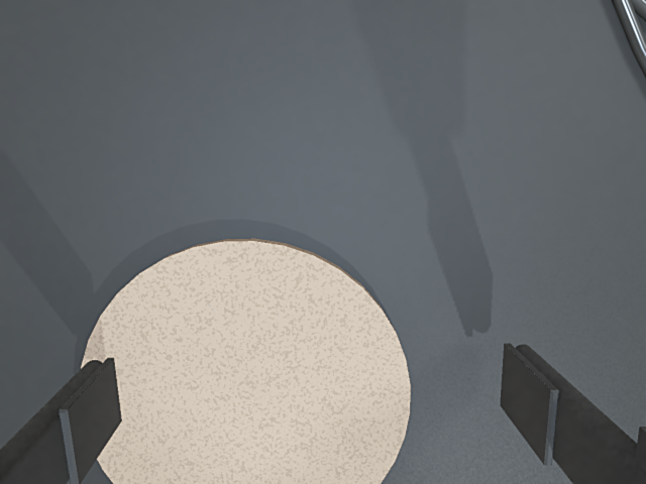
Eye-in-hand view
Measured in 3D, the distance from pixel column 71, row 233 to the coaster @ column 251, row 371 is 63mm.
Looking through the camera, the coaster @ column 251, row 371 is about 130mm away.
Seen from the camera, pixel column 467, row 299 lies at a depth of 131mm.
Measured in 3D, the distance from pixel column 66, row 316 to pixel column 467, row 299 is 114mm.
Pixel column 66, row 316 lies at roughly 130mm from the camera.
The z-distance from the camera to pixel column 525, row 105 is 122mm.
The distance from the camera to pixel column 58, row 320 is 130mm.
